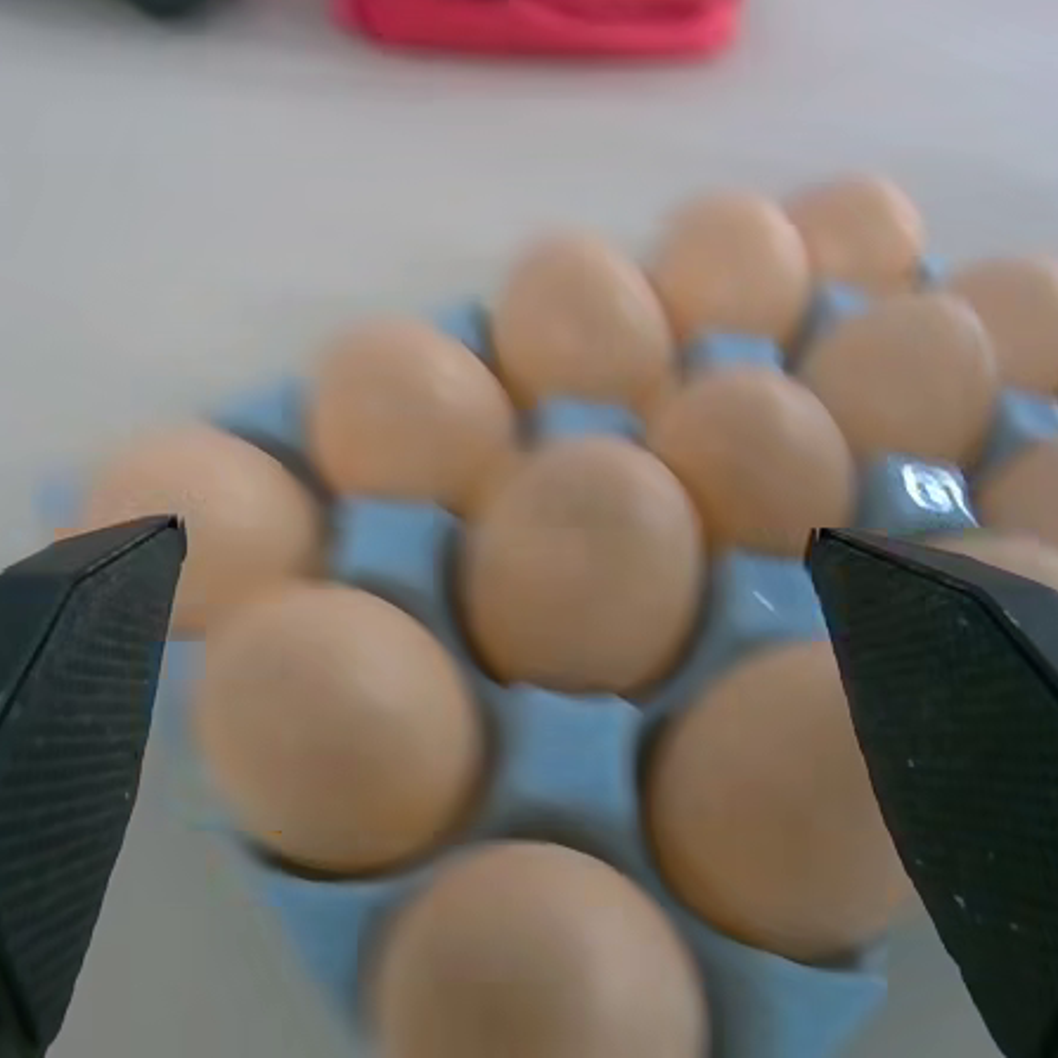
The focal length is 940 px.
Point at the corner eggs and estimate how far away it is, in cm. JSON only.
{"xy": [332, 723], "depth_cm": 11.5}
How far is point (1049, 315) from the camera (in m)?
0.206
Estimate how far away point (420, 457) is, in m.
0.155
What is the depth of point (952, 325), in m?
0.184
